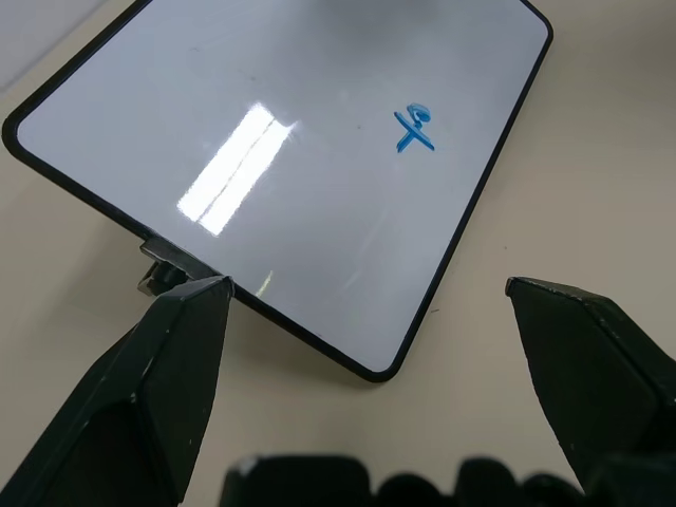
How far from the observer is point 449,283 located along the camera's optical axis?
0.22 meters

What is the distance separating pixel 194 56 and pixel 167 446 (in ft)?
0.58

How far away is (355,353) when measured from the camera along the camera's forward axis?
0.19 m

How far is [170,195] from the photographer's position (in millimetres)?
171

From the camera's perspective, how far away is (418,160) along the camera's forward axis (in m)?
0.22

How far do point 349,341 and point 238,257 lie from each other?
0.06m

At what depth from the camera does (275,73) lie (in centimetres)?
20.0

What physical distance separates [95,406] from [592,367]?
0.08 m

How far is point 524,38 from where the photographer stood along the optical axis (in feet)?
0.89

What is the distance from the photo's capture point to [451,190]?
0.22 meters

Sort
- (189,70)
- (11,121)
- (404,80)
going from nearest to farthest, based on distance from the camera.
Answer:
1. (11,121)
2. (189,70)
3. (404,80)

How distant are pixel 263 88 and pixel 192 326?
5.97 inches

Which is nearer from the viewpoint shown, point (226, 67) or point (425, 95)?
point (226, 67)

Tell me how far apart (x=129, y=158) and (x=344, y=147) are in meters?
0.10

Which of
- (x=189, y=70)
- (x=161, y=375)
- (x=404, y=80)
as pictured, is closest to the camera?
(x=161, y=375)

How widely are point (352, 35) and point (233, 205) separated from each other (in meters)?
0.12

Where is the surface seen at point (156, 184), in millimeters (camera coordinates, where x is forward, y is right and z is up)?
(170, -74, 30)

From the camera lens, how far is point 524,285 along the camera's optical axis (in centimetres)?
9.9

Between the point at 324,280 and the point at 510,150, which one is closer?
the point at 324,280

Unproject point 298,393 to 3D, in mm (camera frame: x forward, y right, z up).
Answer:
(212, -20, -70)

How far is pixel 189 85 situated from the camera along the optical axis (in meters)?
0.18

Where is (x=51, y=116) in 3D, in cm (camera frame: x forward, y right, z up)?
(16.0, -11.2, 5.5)
